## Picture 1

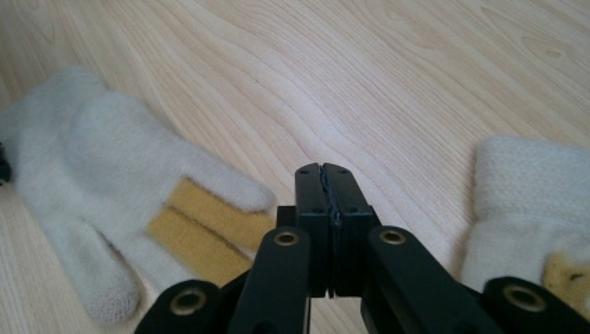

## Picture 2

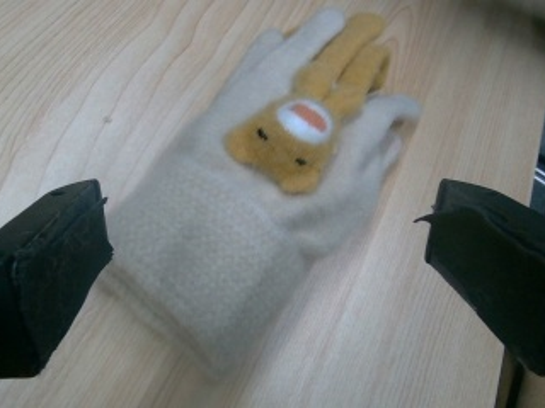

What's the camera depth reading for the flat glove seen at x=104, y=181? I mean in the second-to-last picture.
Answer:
17.7 cm
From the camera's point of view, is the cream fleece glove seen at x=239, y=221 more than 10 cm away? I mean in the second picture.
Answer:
yes
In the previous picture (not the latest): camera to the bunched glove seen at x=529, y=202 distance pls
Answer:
15.6 cm
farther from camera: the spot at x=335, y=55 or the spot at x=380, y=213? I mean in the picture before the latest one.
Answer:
the spot at x=335, y=55
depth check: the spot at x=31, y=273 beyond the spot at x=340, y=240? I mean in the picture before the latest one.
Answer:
yes
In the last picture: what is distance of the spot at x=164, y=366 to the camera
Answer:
14.8 cm
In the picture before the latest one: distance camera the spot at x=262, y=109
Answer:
20.5 cm
